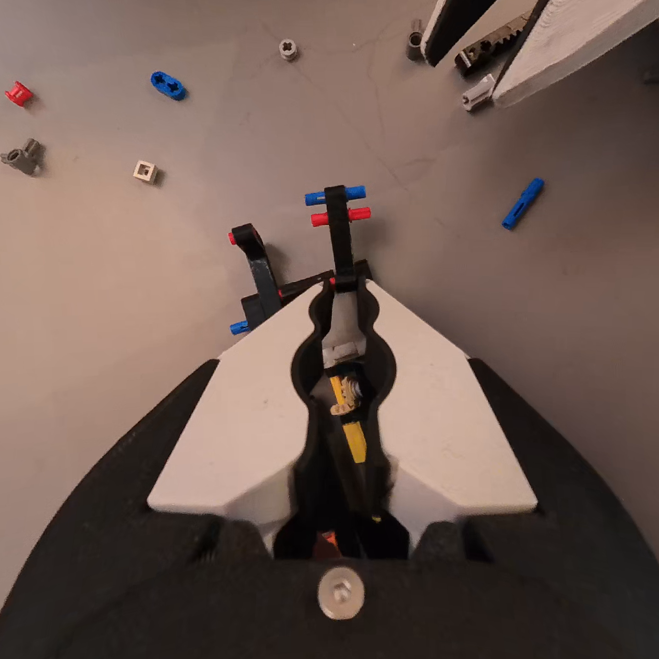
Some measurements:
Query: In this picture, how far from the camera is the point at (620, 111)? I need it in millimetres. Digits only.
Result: 163
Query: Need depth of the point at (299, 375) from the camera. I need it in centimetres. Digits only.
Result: 9.6
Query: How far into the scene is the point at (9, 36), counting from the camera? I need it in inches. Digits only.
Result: 7.3
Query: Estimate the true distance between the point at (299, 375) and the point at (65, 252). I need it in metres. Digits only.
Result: 0.150
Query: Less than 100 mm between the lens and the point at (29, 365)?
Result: no
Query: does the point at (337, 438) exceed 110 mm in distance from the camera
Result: yes
